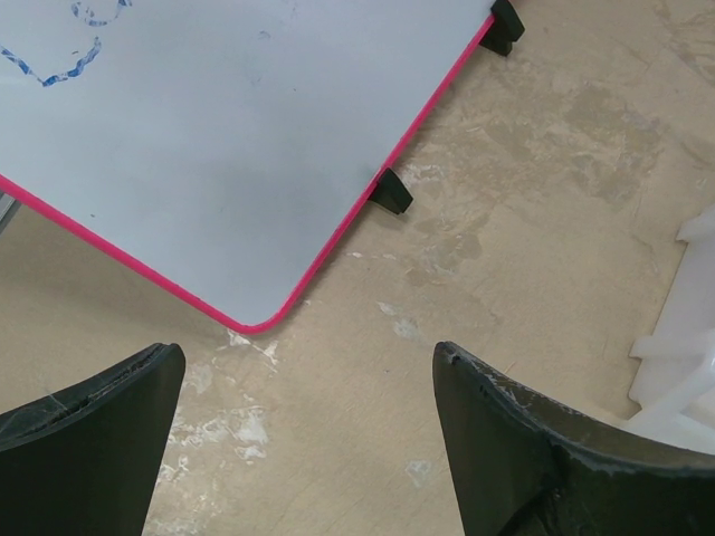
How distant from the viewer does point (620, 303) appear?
335mm

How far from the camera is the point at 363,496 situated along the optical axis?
11.92 inches

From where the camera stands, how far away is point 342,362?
320mm

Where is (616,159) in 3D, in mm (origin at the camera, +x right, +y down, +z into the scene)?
(187, -79, 357)

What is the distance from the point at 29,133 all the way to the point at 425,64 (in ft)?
0.77

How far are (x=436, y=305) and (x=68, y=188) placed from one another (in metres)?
0.23

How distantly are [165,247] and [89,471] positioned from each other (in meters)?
0.18

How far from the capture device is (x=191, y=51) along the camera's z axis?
0.23 m

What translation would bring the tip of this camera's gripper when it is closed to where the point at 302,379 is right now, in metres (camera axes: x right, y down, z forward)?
(-0.021, 0.047, 0.170)

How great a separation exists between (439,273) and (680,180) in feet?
0.62

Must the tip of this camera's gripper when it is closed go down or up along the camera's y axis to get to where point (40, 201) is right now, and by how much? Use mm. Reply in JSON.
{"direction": "up", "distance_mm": 57}

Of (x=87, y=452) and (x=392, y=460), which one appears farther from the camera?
(x=392, y=460)

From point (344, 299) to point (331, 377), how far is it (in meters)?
0.05

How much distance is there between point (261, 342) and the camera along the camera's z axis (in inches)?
12.63

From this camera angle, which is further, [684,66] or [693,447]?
[684,66]

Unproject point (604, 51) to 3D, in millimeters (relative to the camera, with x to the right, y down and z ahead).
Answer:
(188, -165, 376)

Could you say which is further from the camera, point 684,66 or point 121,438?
point 684,66

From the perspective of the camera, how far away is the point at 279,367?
31.8 centimetres

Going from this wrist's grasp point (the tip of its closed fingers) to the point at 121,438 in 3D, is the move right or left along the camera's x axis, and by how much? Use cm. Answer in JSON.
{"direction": "left", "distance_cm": 3.5}

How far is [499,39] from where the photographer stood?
359 millimetres

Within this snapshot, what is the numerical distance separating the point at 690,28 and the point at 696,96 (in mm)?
58

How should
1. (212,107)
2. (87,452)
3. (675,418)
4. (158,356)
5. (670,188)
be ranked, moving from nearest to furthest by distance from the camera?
(87,452) < (158,356) < (212,107) < (675,418) < (670,188)

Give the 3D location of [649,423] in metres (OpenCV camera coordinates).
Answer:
(0.166, 0.089, 0.279)

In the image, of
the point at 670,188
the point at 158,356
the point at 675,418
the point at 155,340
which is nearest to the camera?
the point at 158,356

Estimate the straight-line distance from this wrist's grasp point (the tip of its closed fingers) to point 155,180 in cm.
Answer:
14.4

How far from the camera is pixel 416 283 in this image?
33.3cm

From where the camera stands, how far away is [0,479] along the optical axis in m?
0.06
